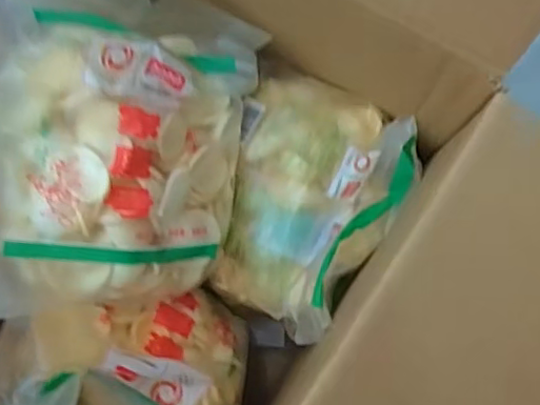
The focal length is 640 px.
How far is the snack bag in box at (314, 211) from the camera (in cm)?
47.7
